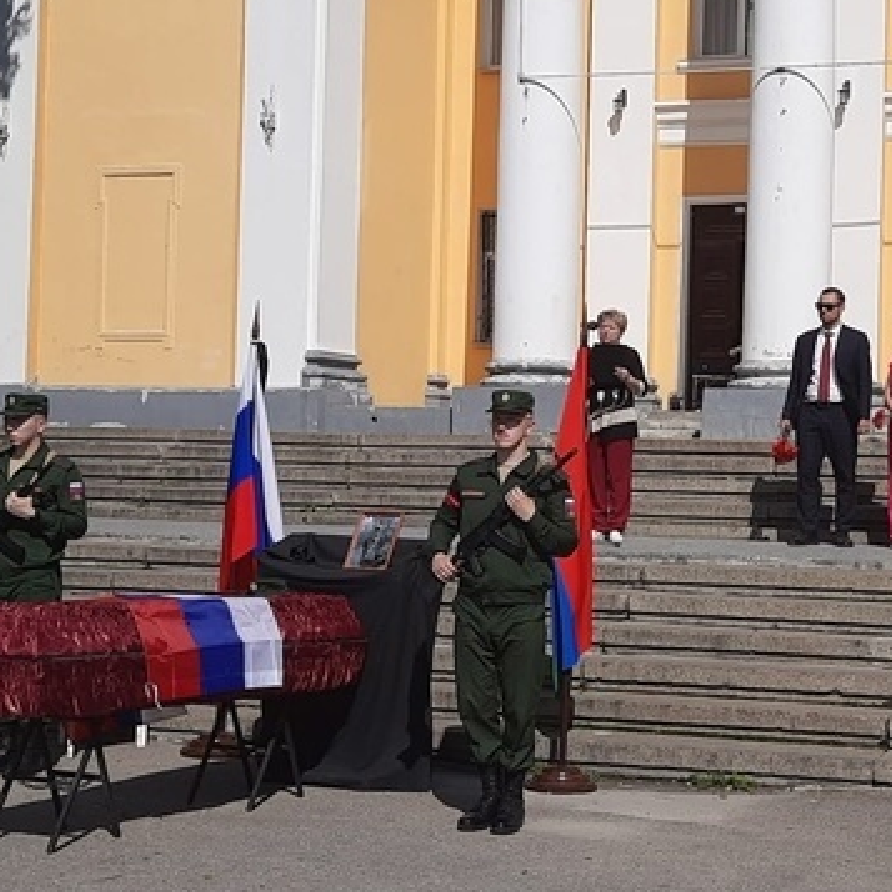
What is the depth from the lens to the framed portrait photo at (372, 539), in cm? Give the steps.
Edge pixels: (343, 568), (402, 517)
Physical size parallel to the image plane ≈ 39.0 cm
Apparent size = √((402 - 343)² + (568 - 517)²) = 78 px
Focal length ≈ 1940 px
Distance from the camera = focal length · physical size / apparent size = 1940 · 39.0 / 78 = 970.0 cm
